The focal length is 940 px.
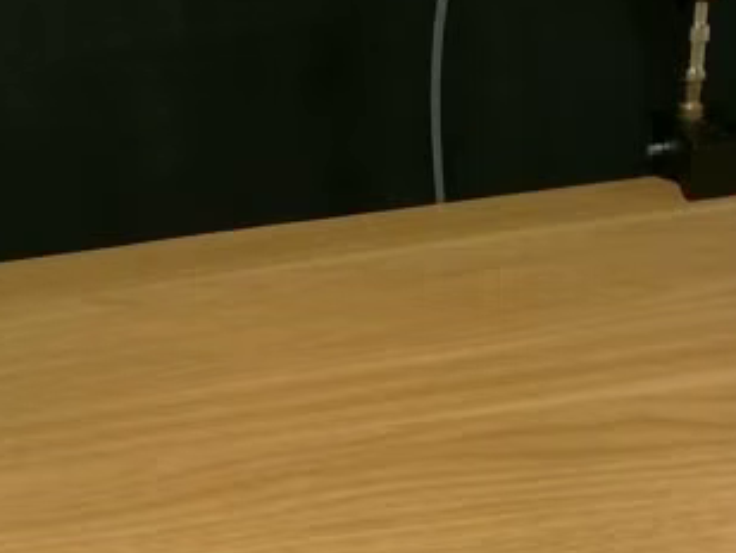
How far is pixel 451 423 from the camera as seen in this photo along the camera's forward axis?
39.8 centimetres

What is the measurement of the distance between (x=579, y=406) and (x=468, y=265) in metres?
0.150

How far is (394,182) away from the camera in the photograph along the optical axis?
708 mm

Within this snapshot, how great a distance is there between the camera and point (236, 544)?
0.333m

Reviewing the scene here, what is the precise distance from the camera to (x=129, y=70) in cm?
64.6

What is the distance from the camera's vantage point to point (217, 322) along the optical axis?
0.498 meters

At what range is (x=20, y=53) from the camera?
63.0 centimetres

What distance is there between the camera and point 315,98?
0.675m

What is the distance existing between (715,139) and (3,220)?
480 millimetres

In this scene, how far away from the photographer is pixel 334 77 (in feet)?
2.204

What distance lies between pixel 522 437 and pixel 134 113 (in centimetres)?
39.9

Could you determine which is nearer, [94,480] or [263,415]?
[94,480]

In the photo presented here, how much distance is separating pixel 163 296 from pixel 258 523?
0.220 m

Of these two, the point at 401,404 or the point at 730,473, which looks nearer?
the point at 730,473

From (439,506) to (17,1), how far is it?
1.516 feet

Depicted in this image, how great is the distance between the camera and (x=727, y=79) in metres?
0.692

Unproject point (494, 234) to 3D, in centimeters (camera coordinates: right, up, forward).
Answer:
(7.2, 2.3, 57.2)

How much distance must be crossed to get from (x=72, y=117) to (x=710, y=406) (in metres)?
0.461

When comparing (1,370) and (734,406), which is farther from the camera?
(1,370)

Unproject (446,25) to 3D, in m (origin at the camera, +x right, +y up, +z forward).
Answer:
(0.050, 0.168, 0.664)

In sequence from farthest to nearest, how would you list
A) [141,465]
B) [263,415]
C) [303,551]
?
1. [263,415]
2. [141,465]
3. [303,551]

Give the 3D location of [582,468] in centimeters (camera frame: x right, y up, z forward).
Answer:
(8.1, -7.4, 36.3)

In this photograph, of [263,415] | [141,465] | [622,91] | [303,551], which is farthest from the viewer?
[622,91]
